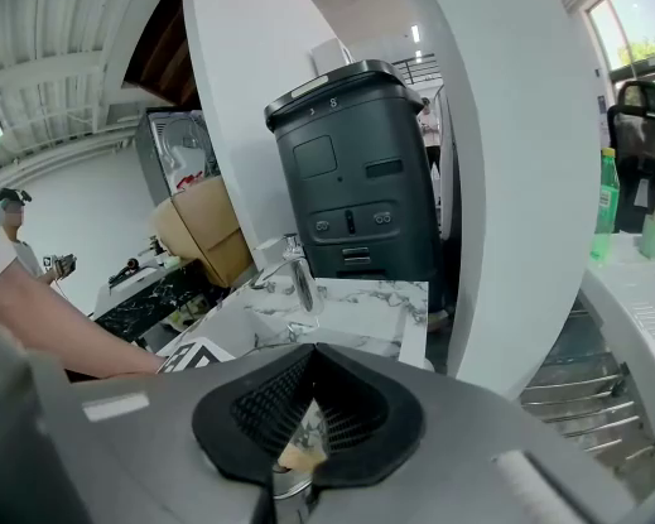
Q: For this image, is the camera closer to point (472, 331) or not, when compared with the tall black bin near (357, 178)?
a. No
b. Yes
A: b. Yes
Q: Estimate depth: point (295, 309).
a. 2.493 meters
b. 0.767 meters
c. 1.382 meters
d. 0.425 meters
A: d. 0.425 meters
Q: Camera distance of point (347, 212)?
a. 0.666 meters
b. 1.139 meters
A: a. 0.666 meters
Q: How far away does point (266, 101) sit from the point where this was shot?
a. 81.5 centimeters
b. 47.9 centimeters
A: a. 81.5 centimeters
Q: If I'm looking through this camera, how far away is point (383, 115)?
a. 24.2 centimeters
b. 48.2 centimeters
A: b. 48.2 centimeters
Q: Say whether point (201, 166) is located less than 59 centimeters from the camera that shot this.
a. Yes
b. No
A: b. No
